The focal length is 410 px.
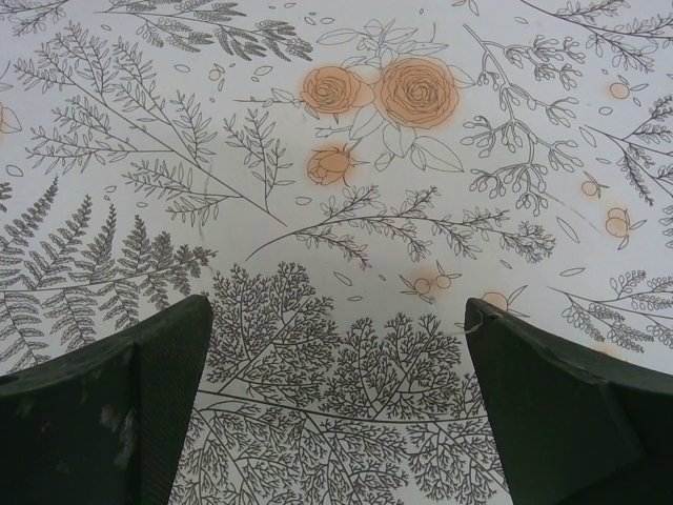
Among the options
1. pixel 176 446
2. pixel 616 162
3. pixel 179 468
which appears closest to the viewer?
pixel 176 446

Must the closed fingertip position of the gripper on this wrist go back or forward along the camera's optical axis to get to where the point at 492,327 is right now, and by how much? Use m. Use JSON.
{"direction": "back", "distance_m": 0.029}

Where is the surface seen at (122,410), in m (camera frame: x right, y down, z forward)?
(-0.046, 0.035, 0.090)

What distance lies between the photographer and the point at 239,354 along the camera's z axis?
167mm

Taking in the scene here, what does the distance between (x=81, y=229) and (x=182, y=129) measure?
0.209 feet

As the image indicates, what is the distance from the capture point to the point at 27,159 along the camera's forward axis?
190 mm

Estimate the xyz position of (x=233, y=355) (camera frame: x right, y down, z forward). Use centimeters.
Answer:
(-4.0, 4.1, 16.7)

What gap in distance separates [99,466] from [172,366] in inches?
1.42

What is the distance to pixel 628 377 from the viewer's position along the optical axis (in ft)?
0.247

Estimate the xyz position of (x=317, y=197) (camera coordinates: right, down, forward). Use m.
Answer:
(-0.007, -0.025, 0.184)

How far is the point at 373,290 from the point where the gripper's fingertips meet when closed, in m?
0.029

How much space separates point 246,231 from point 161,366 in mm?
81

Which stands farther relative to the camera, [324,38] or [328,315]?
[324,38]

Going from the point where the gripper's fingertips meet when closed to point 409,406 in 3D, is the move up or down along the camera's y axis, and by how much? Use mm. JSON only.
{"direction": "down", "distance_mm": 42}

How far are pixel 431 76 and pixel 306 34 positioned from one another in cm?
6.6

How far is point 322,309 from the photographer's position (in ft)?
0.562

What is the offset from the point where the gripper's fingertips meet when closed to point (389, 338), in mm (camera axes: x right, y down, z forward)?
(22, 16, 19)

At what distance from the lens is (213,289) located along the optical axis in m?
0.174

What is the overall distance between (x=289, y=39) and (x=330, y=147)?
6.4 cm

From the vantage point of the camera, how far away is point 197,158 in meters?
0.189

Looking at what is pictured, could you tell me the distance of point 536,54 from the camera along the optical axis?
0.202 m

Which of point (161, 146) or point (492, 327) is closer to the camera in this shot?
point (492, 327)

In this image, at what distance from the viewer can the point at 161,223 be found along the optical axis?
0.595 feet

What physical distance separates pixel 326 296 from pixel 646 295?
0.135 m

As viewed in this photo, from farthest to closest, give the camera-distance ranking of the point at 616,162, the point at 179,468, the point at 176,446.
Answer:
1. the point at 616,162
2. the point at 179,468
3. the point at 176,446

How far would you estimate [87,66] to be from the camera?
202mm

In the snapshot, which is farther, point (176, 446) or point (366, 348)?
point (366, 348)
